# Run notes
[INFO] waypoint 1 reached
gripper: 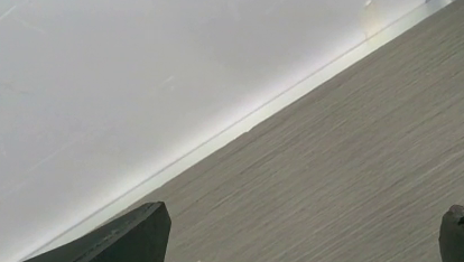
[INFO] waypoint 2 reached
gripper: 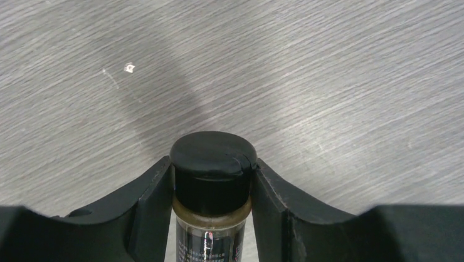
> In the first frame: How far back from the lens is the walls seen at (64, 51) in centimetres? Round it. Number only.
42
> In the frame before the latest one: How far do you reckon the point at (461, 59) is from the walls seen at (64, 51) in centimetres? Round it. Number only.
36
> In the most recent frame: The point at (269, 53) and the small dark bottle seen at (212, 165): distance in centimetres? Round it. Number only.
13
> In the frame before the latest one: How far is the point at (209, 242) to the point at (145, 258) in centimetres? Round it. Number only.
36
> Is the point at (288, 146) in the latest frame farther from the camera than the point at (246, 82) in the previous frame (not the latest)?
No
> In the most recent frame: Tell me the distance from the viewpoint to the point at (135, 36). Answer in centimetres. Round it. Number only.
20
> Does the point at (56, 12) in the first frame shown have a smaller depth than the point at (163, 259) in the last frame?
No
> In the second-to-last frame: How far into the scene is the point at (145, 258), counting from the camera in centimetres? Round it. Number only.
14
